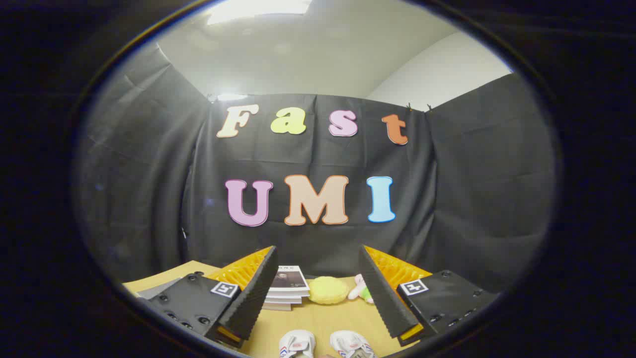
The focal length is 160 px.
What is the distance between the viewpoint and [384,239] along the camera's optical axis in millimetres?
870

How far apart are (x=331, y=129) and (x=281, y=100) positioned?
49.3cm

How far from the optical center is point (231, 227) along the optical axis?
0.850 meters

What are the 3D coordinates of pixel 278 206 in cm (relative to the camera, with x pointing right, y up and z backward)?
(-24.5, -13.9, -90.5)

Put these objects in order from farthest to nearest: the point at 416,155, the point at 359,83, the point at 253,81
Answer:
the point at 359,83, the point at 253,81, the point at 416,155

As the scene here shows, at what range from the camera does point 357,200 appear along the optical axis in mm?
934

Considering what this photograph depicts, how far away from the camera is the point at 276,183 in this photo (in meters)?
0.934

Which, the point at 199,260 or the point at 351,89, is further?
the point at 351,89

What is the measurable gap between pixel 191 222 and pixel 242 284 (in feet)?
3.502

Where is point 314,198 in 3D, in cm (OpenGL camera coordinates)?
(-3.9, -8.3, -92.1)

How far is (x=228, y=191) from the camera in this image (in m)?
0.900

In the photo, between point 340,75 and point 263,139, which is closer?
point 263,139

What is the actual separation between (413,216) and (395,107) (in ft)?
3.302

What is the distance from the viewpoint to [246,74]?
1.600 meters

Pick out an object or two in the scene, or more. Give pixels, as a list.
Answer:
- table (318,318)

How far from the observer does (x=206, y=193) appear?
0.865m

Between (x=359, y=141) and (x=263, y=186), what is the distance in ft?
2.272

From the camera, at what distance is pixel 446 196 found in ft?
2.704
